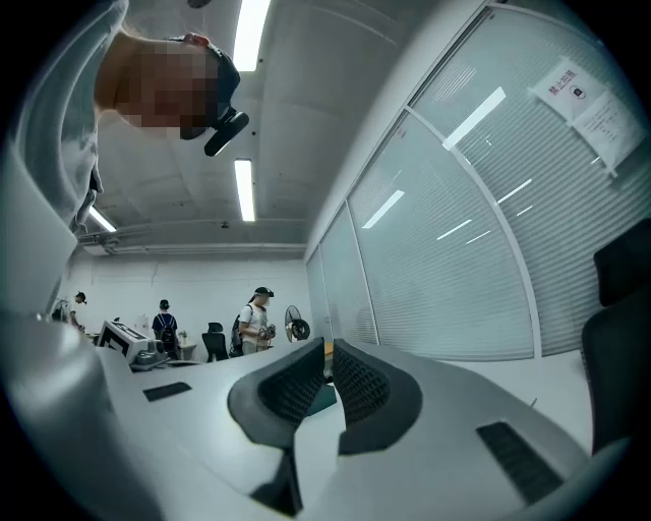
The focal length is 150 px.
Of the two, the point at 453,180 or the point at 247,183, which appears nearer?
the point at 453,180

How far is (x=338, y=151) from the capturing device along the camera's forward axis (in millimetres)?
2035

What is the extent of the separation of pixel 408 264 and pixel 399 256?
0.103 m

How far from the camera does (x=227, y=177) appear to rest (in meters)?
2.593

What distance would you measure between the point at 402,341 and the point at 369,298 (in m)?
0.500

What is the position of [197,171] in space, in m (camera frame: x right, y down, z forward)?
(-2.565, -1.825, 2.241)

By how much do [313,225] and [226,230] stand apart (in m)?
2.468

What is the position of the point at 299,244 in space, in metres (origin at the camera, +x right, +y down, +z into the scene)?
(-0.673, -0.454, 3.722)

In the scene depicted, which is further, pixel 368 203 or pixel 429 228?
pixel 368 203

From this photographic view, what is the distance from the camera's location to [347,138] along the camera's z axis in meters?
1.745

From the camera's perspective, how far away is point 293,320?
121.5 centimetres

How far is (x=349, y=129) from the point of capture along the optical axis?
65.58 inches

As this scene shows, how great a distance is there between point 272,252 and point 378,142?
3487 millimetres

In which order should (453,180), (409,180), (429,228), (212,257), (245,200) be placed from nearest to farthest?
(453,180) → (429,228) → (409,180) → (245,200) → (212,257)

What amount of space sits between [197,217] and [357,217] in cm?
423.8

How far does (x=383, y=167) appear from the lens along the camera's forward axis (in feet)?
3.883

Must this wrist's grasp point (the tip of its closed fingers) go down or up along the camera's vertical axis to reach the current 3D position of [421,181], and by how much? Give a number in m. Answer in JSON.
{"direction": "up", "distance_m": 0.598}

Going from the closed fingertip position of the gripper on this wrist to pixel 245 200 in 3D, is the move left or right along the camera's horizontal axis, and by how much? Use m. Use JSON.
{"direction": "left", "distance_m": 1.287}

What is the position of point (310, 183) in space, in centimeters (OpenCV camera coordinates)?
(-34.4, -169.1, 303.9)

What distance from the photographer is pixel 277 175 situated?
107.93 inches

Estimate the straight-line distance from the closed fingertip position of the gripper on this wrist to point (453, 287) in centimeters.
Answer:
92.2

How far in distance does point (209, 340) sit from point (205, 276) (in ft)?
5.266

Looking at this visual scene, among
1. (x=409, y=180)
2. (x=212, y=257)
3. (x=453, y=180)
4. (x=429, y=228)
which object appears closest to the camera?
(x=453, y=180)

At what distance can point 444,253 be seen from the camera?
75.6cm

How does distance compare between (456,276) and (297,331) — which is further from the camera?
(297,331)

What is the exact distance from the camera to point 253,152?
2.253 metres

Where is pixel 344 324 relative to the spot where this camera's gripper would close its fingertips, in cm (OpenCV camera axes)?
(23.6, 75.1, 183.5)
